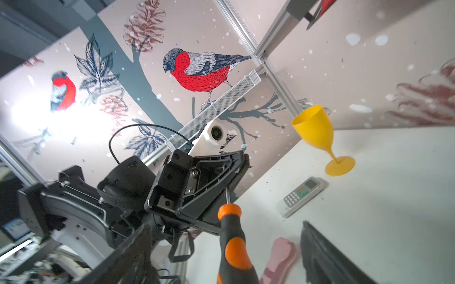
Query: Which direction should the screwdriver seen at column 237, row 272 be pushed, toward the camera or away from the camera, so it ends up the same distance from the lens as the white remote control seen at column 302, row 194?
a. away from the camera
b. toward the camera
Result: a
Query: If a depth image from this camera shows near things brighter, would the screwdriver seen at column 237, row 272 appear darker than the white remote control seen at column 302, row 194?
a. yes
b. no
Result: b
